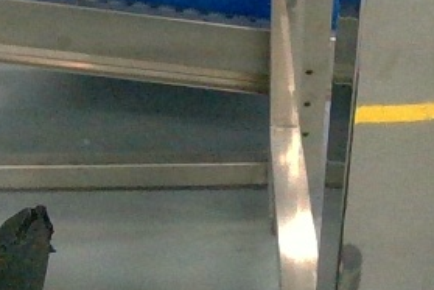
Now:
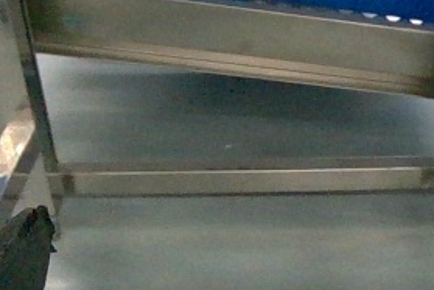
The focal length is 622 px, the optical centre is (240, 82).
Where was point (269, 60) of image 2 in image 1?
[94, 55]
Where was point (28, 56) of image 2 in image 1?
out of view
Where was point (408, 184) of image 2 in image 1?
[247, 180]
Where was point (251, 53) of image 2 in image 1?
[74, 49]
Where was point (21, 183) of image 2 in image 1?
out of view
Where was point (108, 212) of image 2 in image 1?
out of view
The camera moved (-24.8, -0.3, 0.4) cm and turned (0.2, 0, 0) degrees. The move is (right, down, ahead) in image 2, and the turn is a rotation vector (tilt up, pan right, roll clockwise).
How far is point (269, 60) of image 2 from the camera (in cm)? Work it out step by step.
In image 1: (94, 55)
Lens distortion: small
With the camera's turn undone = (94, 55) rotated by (-0.2, 0, 0) degrees = (94, 57)
Shift in x = 94 - 269 = -175 px
Pixels from centre = 94 - 240 = -146 px
Depth = (focal length * move right - pixels from centre * move ahead) / shift = (622 * (-24.8) - (-146) * 0.4) / (-175) = (-15425.6 - (-58.4)) / (-175) = -15367.2 / (-175) = 87.8 cm
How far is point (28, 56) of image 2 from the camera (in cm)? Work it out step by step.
In image 1: out of view, so can't triangulate
Estimated depth ≈ 78.0 cm
